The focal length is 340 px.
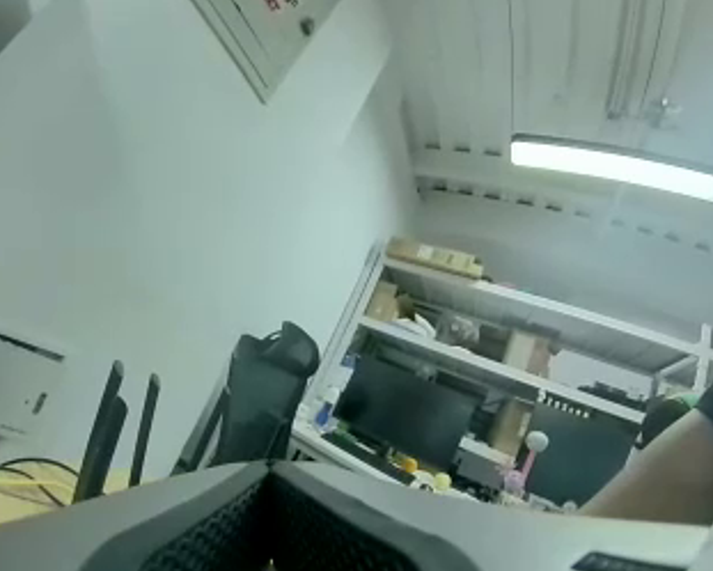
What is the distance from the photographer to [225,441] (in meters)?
0.963

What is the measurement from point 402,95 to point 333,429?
6.843 ft

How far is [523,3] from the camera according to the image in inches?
54.91

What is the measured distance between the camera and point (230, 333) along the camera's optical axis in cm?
97.4

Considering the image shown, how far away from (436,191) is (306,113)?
7.388ft

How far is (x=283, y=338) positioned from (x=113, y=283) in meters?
0.644

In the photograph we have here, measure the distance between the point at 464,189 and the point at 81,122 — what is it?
289.7 cm

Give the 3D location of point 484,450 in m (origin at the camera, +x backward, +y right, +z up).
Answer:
(-1.665, 0.668, -0.816)

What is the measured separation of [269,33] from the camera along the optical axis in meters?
0.776

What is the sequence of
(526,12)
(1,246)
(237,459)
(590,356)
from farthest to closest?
(590,356)
(526,12)
(237,459)
(1,246)

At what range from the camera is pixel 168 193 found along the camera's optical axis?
66.5 cm

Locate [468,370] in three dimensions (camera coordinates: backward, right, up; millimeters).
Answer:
(-2151, 706, -521)

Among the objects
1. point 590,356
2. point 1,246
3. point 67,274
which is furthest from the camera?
point 590,356

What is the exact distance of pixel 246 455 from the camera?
42.37 inches

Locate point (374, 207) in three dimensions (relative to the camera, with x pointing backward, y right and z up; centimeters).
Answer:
(-218.4, 12.3, 49.0)

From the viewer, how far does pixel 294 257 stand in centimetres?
152.3

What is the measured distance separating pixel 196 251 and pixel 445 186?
2.621 m

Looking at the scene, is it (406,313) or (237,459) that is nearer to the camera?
(237,459)

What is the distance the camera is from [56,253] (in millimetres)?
474

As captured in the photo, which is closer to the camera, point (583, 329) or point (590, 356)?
point (583, 329)

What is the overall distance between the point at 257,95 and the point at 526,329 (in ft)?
7.207

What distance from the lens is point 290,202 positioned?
1.060 metres

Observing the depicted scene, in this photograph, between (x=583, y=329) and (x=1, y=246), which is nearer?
(x=1, y=246)
